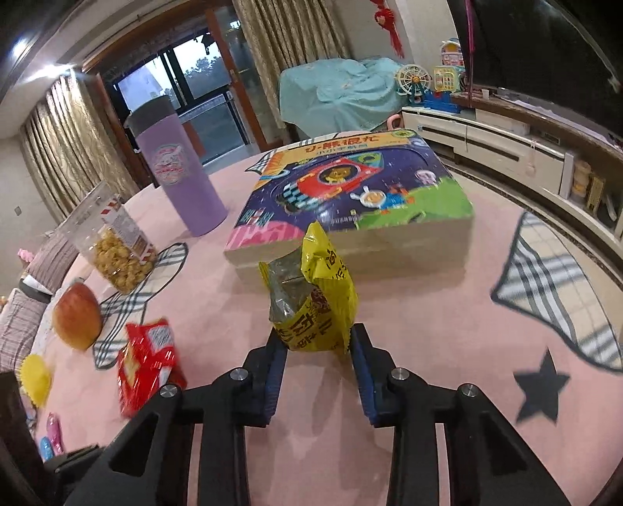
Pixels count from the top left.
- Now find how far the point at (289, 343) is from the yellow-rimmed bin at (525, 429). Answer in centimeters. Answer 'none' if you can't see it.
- none
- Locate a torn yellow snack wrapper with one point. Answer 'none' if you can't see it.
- (315, 299)
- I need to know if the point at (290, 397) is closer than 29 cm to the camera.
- Yes.
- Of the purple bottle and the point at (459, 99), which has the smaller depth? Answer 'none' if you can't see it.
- The closer one is the purple bottle.
